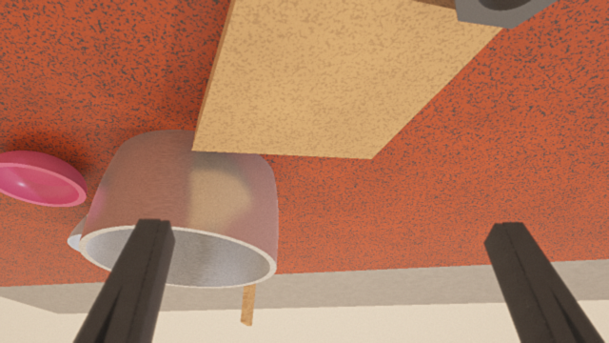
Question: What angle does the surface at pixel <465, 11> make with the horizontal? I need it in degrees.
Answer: 0

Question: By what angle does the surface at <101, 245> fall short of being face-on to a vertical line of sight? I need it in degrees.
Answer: 89

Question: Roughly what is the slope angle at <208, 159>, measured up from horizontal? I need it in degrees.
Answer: 83

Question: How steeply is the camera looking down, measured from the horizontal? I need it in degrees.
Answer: 30

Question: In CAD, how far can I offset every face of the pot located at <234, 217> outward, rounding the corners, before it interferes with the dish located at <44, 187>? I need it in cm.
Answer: 2

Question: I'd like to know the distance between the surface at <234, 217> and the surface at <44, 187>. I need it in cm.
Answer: 18

